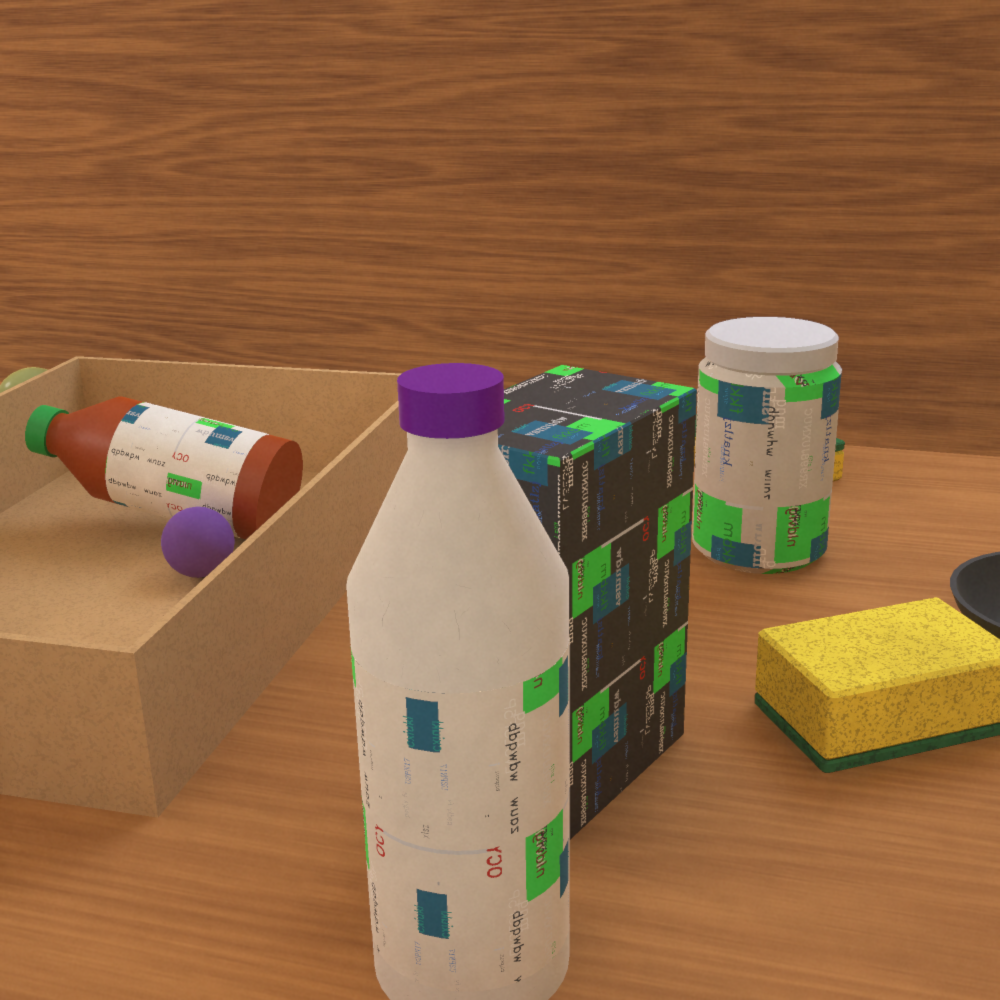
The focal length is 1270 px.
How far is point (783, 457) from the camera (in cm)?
67.6
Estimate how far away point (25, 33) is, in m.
1.140
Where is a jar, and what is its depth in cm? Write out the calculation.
Position in the image: (765, 443)
Edge pixels: (762, 573), (772, 317)
Apparent size = sqrt((772 - 762)^2 + (573 - 317)^2) = 256 px
Real size ≈ 14.2 cm
Distance from the camera = focal length * real size / apparent size = 1270 * 14.2 / 256 = 70.4 cm
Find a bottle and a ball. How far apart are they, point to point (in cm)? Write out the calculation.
Bottle: at (462, 709), depth ≈ 35.9 cm
Ball: at (197, 541), depth ≈ 69.0 cm
Gap across the image ≈ 15.9 cm
Depth gap = 69.0 - 35.9 = 33.1 cm
Straight-line distance = sqrt(gap across the image^2 + depth gap^2) = sqrt(15.9^2 + 33.1^2) = 36.7 cm
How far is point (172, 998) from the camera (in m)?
0.418
